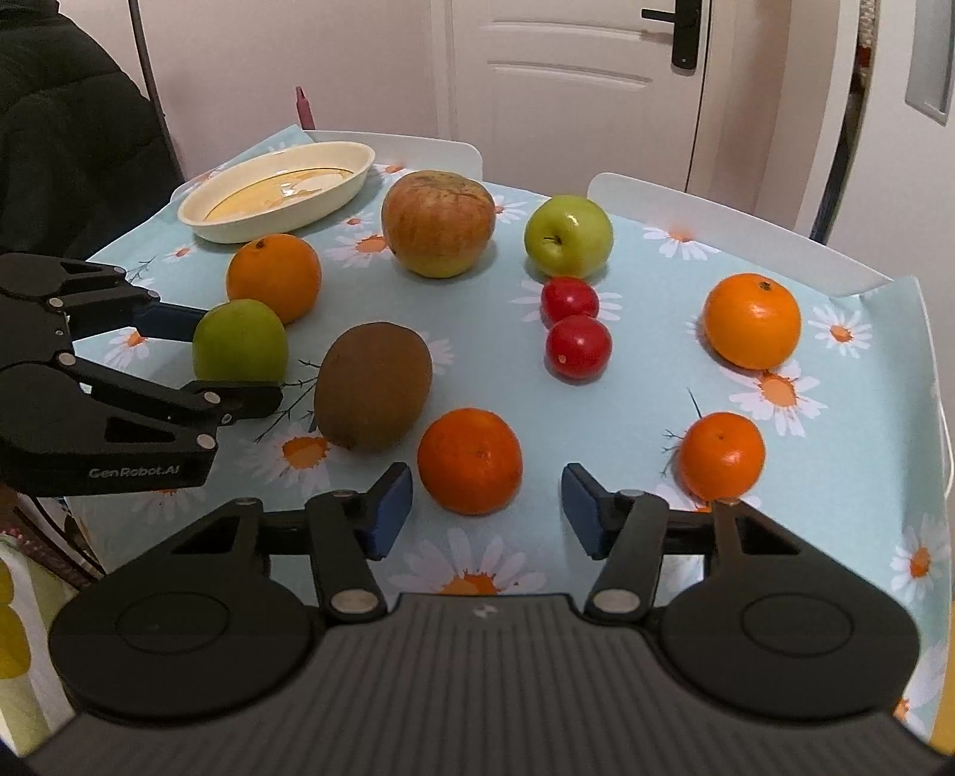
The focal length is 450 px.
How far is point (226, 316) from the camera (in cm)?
18.6
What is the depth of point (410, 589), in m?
0.14
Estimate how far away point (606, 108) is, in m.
1.03
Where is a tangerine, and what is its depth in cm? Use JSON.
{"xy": [469, 461], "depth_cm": 15.1}
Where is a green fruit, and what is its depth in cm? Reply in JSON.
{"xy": [238, 343], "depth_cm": 18.3}
